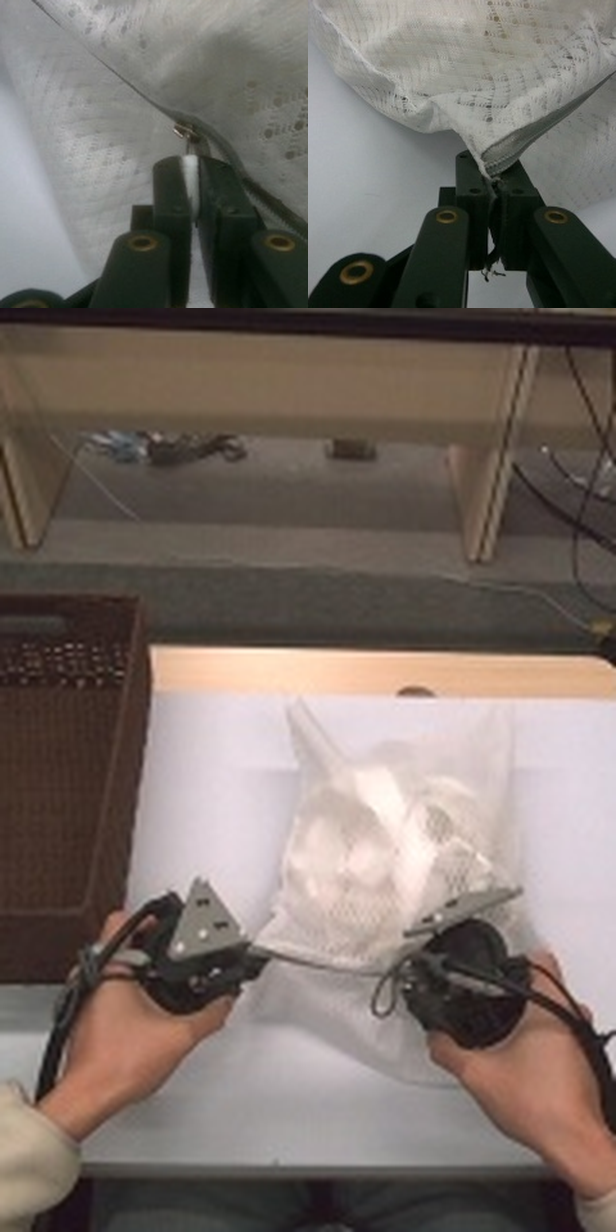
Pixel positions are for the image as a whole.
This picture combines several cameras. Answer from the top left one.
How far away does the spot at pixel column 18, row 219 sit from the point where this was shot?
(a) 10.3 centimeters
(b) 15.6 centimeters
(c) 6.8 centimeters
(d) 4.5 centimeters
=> (b)
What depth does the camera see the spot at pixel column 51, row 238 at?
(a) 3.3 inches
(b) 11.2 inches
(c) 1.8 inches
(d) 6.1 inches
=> (d)
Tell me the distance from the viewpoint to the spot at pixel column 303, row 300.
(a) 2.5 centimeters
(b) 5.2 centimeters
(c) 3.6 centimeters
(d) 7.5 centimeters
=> (b)
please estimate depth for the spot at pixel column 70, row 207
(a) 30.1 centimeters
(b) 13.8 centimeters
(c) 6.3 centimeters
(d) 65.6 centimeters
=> (b)
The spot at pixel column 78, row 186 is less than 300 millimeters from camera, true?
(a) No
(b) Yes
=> (b)
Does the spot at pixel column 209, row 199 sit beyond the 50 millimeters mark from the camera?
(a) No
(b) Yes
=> (b)
